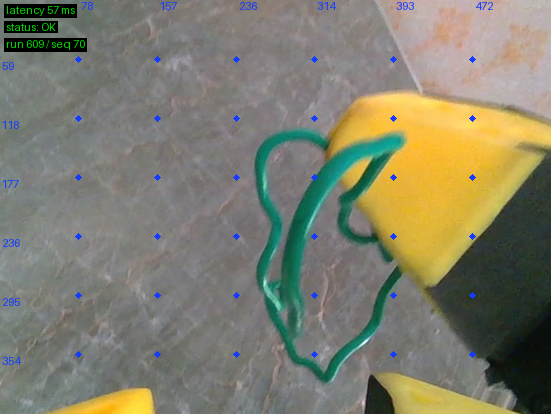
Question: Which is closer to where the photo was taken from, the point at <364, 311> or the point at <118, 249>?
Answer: point at <118, 249>

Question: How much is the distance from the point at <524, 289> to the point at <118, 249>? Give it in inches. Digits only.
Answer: 6.9

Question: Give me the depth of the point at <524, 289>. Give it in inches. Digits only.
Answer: 4.1

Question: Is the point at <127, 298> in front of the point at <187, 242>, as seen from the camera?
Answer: Yes.

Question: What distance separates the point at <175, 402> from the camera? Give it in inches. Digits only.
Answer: 8.1

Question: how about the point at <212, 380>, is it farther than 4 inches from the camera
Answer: Yes.

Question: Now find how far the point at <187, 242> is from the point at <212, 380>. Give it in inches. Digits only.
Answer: 2.9

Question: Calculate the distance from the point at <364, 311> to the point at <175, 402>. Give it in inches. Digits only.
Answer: 6.6

